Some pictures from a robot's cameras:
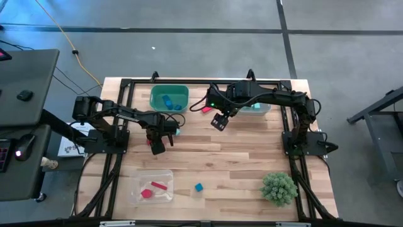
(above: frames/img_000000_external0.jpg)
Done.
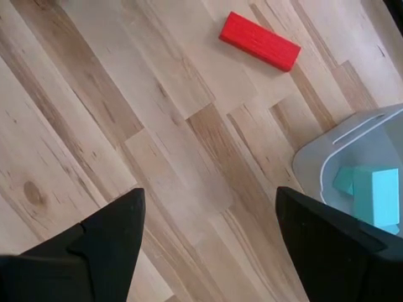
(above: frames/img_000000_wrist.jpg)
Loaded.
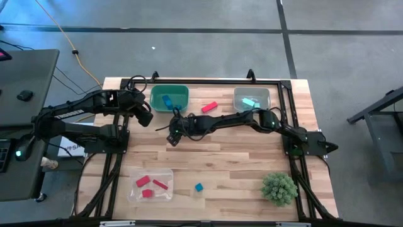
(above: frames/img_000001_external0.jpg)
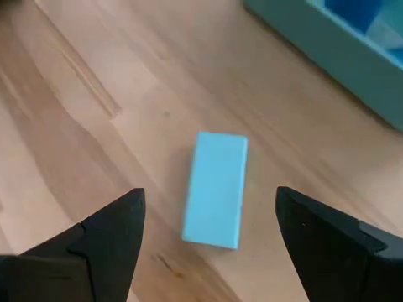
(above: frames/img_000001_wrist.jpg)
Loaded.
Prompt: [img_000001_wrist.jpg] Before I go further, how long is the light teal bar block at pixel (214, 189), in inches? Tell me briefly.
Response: Around 2.4 inches long.

